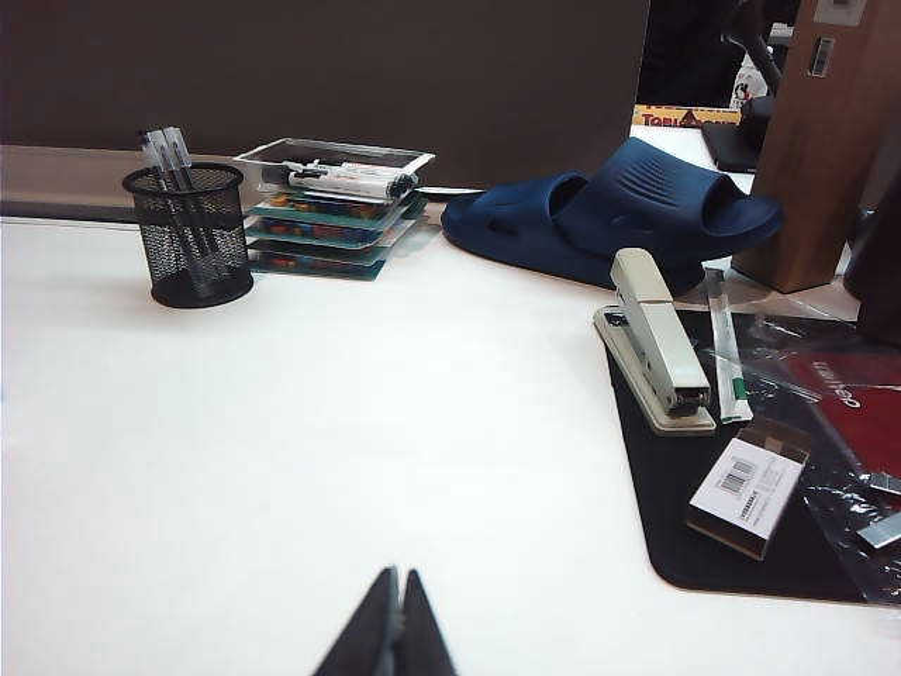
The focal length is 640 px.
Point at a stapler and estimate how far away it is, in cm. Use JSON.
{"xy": [642, 331], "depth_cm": 43.5}
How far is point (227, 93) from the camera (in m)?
0.747
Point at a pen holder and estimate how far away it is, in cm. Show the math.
Position in the image: (192, 228)
Opposite edges: (184, 191), (197, 307)
Size in the image = sqrt((197 - 184)^2 + (307 - 191)^2) = 117 px
Real size: about 9.5 cm
Depth = focal length * real size / size in the image = 640 * 9.5 / 117 = 52.0 cm
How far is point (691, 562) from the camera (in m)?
0.309
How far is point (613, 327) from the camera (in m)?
0.495
